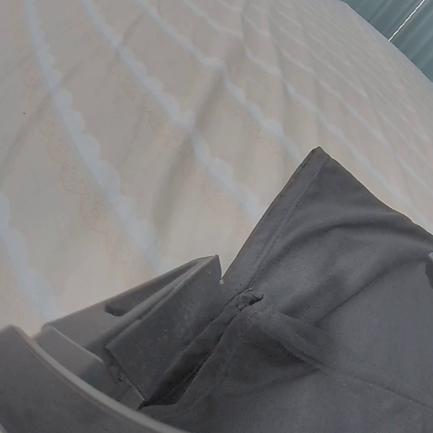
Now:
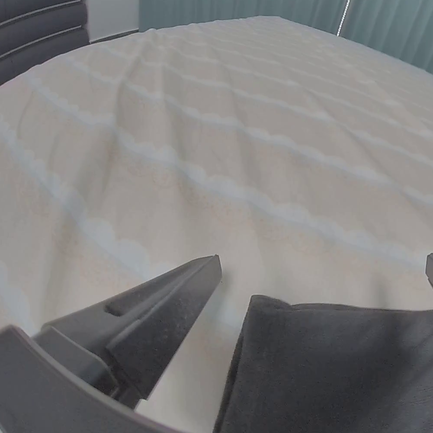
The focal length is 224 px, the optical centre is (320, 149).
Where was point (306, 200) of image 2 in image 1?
[343, 128]
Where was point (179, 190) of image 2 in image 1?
[281, 92]
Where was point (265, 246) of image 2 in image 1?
[321, 136]
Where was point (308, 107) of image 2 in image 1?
[355, 84]
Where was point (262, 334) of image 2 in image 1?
[317, 162]
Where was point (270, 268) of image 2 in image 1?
[321, 146]
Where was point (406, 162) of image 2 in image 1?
[404, 143]
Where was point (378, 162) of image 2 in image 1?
[387, 134]
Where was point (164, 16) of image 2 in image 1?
out of view
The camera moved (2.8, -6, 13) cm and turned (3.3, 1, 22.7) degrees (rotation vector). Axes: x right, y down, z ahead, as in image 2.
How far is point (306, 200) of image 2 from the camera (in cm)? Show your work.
Same point in image 1: (343, 128)
Lens distortion: small
Corrected for the turn = (343, 128) rotated by (-3.3, -1, -22.7) degrees = (332, 134)
Disparity in y = 134 - 200 = -66 px
Pixels from centre = 134 - 149 = -15 px
Depth = (focal length · move down - pixels from centre · move ahead) / disparity = (224 · (-6) - (-15) · 13) / (-66) = (-1344 - (-195)) / (-66) = -1149 / (-66) = 17.4 cm
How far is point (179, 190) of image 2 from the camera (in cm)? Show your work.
Same point in image 1: (281, 92)
Lens distortion: too large to triangulate
Depth by eye ≈ 14.3 cm
